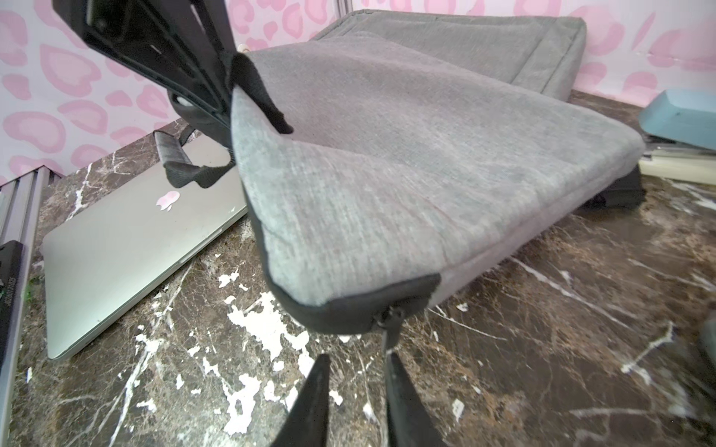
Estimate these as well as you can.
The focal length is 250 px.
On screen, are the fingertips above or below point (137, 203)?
Below.

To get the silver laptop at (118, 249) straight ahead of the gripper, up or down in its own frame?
Down.

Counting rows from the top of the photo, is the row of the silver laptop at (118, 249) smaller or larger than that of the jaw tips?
Smaller.

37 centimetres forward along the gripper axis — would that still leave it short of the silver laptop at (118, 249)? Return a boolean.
False

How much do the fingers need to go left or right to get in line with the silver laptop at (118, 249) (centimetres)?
Left by 28.9 centimetres.

